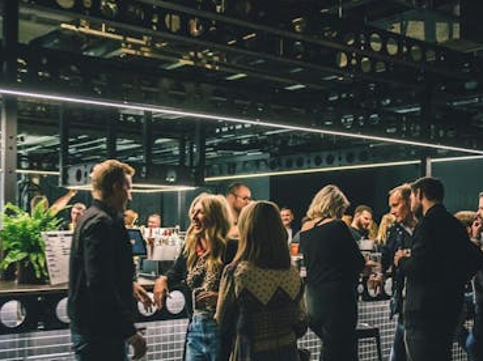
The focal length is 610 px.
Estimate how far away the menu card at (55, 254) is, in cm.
362.9
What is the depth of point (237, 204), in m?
5.406
